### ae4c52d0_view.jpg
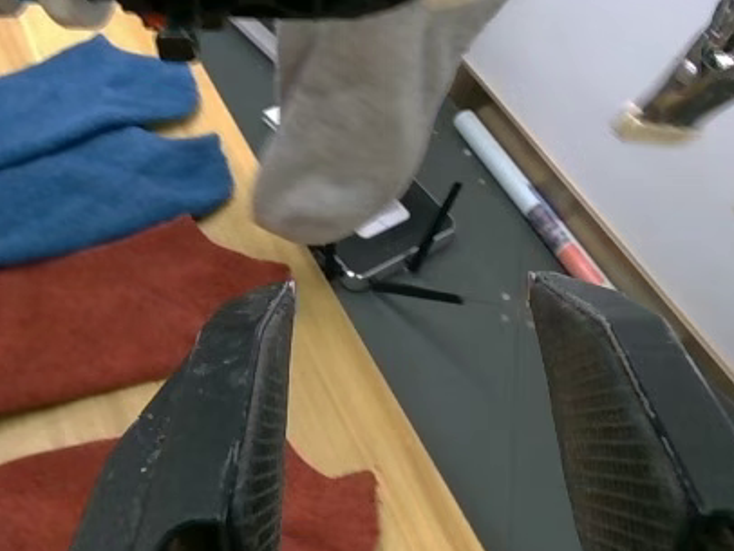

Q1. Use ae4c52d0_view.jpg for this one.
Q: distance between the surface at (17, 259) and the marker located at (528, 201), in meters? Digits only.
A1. 1.012

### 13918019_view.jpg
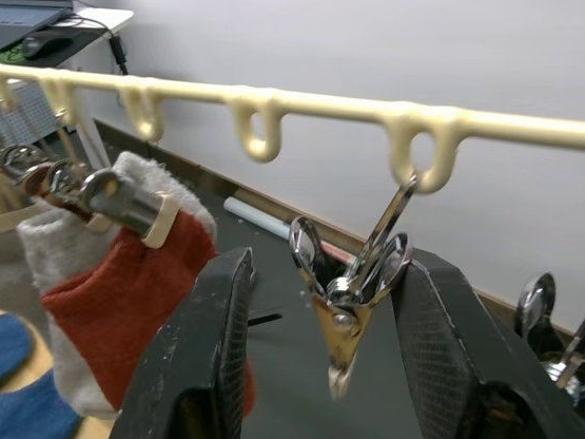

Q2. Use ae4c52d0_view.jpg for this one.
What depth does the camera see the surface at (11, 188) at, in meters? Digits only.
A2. 0.379

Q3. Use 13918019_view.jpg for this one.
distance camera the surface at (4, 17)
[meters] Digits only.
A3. 0.965

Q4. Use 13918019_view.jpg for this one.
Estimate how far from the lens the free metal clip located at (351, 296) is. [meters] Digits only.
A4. 0.089

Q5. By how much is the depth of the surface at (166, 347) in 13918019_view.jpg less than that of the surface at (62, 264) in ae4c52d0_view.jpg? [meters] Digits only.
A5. 0.298

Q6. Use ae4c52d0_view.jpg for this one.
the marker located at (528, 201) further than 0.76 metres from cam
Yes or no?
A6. Yes.

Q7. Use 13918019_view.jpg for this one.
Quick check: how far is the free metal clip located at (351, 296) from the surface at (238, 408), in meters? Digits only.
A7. 0.033

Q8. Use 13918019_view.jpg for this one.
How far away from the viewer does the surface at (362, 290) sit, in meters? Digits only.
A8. 0.090

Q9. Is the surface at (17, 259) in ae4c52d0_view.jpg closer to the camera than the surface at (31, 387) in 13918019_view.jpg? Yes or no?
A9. No.

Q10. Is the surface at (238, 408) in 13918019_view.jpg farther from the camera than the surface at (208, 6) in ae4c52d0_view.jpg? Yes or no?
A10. No.

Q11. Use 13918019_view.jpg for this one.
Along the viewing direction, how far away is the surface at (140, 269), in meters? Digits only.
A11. 0.166

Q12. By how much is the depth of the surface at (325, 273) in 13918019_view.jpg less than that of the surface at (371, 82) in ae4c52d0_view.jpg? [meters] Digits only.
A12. 0.197

